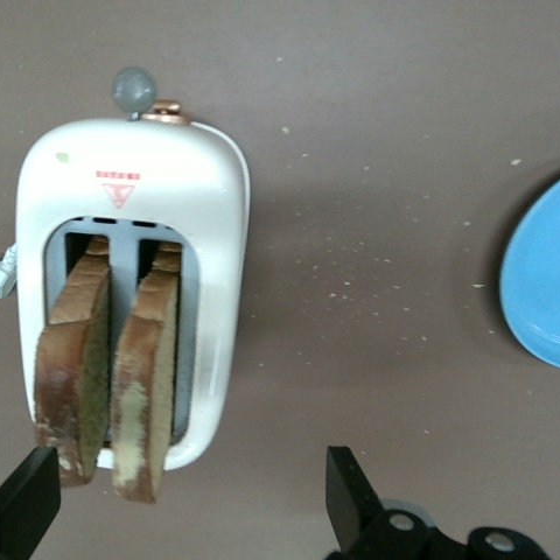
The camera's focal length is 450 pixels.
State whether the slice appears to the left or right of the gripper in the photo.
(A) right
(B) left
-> B
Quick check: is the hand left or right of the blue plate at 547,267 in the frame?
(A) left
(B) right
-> A
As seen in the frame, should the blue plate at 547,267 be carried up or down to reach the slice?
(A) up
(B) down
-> B
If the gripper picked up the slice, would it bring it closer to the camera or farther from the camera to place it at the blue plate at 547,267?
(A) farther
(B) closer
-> A
